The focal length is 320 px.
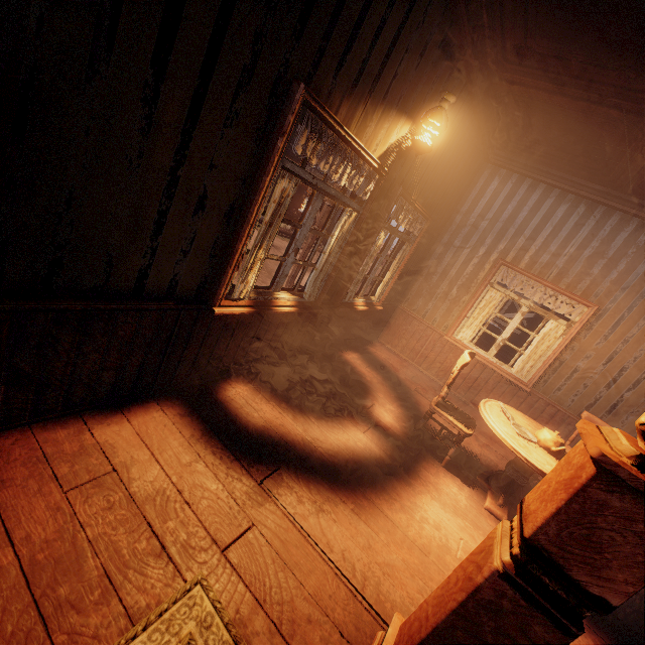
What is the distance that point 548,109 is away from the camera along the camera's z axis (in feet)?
12.1

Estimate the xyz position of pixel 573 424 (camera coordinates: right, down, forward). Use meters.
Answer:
(3.99, 1.62, 5.11)

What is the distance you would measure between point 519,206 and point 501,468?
4136mm

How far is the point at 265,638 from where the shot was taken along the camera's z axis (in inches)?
62.0

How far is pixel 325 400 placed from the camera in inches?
146

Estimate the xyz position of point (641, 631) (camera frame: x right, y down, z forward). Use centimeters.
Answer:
(282, 273, 285)

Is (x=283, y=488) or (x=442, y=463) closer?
(x=283, y=488)

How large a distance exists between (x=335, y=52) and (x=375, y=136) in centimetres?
91

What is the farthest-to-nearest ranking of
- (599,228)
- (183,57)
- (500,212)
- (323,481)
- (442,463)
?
(500,212)
(599,228)
(442,463)
(323,481)
(183,57)

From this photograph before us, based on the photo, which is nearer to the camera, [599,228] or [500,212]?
[599,228]

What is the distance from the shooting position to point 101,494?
1788 mm

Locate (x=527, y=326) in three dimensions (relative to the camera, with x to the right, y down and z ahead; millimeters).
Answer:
(9067, 156, 14258)

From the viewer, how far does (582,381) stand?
507cm

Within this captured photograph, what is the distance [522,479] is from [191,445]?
3.35 metres

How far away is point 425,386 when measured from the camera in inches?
223

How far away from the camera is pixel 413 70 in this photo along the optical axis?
9.23ft

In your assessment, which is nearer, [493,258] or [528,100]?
[528,100]

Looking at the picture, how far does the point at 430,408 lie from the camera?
3697 mm

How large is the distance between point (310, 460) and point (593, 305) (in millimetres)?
4914

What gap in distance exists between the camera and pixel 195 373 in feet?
9.31

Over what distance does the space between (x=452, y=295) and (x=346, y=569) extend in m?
4.99

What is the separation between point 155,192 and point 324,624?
252 cm

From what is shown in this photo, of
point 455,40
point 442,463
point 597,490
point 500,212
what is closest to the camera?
point 597,490
